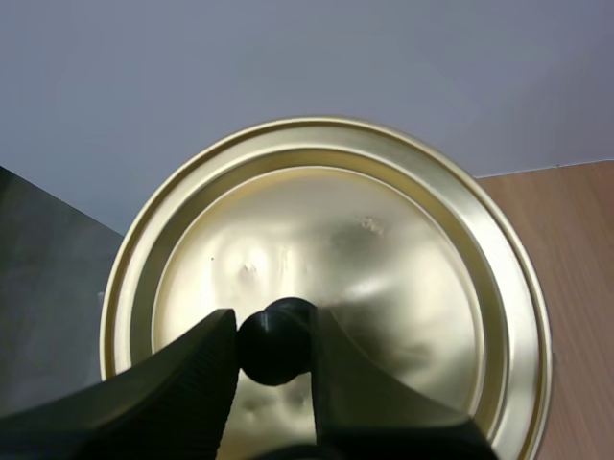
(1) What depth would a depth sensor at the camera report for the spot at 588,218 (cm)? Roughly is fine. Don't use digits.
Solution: Thirty-nine centimetres.
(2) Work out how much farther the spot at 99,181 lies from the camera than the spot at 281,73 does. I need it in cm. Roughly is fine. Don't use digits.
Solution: Thirteen centimetres.
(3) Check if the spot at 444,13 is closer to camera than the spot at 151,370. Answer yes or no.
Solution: No.
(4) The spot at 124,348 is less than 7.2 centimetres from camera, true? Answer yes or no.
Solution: No.
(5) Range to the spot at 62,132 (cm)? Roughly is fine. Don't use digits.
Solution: Thirty-five centimetres.
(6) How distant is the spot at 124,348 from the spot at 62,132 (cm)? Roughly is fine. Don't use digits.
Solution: Twenty-nine centimetres.
